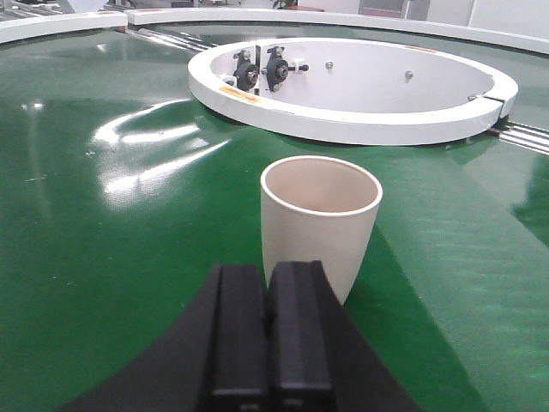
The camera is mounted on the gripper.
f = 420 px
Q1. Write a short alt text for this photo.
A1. A pale cup stands on a glossy green surface in front of a large white ring-shaped structure.

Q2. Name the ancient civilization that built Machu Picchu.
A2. The Inca

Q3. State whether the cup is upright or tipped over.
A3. Upright

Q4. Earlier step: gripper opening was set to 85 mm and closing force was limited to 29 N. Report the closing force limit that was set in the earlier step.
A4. The closing force was limited to 29 N.

Q5. How much farther off is point [19, 154] than point [33, 387]?
A5. Point [19, 154] is 260 millimetres farther back.

Q6. Tell me how far into the scene the cream cup located at [319, 221] sits, measured from the camera.
A6. About 245 millimetres.

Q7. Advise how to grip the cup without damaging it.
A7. Squeeze gently around its sides

